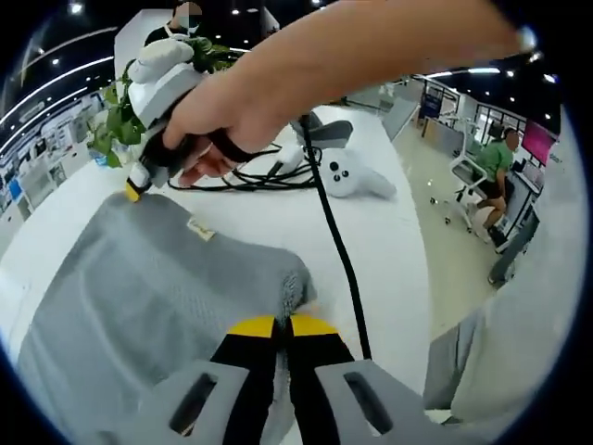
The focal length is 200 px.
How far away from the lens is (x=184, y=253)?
19.5 cm

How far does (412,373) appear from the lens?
11.3 cm

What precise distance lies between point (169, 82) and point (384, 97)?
21.941ft

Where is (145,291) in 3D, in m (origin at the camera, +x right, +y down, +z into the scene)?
(-0.146, 0.066, 0.152)

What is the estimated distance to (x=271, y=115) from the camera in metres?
0.111

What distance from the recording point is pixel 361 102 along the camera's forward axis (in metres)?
5.031

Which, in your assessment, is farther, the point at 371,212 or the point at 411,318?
the point at 371,212

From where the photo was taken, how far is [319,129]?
39.5 centimetres

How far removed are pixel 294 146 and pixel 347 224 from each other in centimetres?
18.4

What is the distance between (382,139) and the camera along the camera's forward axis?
623mm

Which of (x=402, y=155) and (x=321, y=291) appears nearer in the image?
(x=321, y=291)

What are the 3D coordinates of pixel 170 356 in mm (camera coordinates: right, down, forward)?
(-99, 108, 113)

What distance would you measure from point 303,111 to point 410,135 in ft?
17.555

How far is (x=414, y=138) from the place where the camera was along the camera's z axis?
378.3 centimetres

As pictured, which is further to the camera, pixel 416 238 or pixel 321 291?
pixel 416 238

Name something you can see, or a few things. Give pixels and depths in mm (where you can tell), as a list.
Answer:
- grey towel (157,287): 158 mm
- white controller (358,176): 288 mm
- small label (200,228): 225 mm
- black cable (338,242)
- white table (259,218): 258 mm

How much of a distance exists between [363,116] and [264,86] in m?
1.208

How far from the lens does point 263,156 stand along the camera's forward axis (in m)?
0.408
